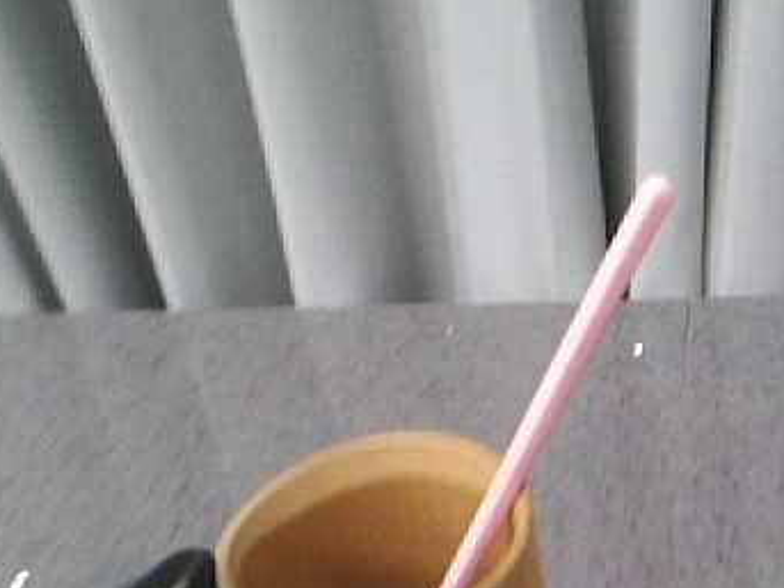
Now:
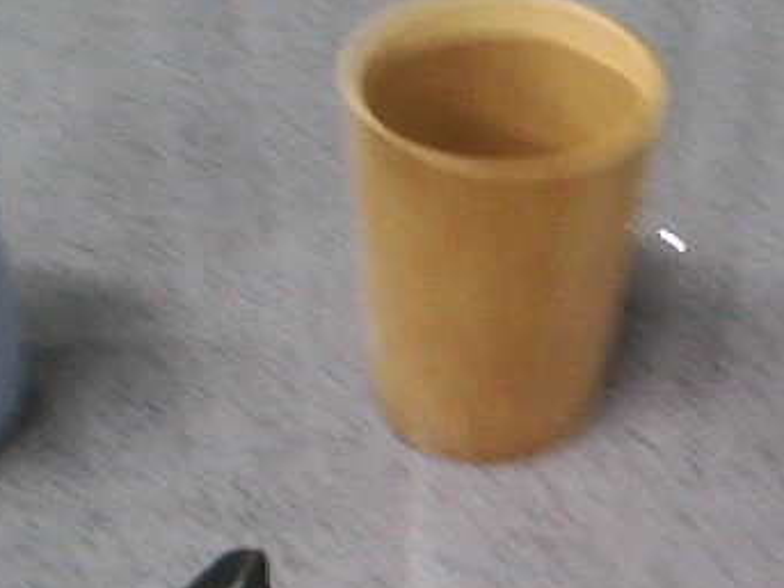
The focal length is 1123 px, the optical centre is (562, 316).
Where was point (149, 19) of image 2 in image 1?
[111, 500]
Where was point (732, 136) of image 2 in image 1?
[687, 494]
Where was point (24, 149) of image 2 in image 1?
out of view
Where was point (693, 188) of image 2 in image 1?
[658, 559]
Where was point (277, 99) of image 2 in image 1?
hidden
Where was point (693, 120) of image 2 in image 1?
[647, 485]
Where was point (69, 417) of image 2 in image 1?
out of view
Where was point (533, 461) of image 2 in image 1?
out of view
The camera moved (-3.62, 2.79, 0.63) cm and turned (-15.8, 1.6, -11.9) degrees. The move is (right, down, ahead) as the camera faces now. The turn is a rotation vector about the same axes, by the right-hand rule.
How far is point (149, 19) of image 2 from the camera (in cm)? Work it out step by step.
Match in image 1: (111, 500)
Lens distortion: small
Corrected for the turn = (111, 500) rotated by (15.8, -1.6, 11.9) degrees = (76, 89)
Parallax in x = 76 − 149 = -73 px
Pixels from centre = 76 − 562 = -486 px
Depth = (focal length × move right − pixels from centre × move ahead) / parallax = (1123 × (-3.62) − (-486) × 0.63) / (-73) = (-4065.26 − (-306.18)) / (-73) = -3759.08 / (-73) = 51.5 cm
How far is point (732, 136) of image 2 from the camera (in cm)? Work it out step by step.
Match in image 1: (687, 494)
Lens distortion: small
Corrected for the turn = (687, 494) rotated by (15.8, -1.6, 11.9) degrees = (648, 203)
Parallax in x = 648 − 732 = -84 px
Pixels from centre = 648 − 562 = 86 px
Depth = (focal length × move right − pixels from centre × move ahead) / parallax = (1123 × (-3.62) − 86 × 0.63) / (-84) = (-4065.26 − 54.18) / (-84) = -4119.44 / (-84) = 49.0 cm
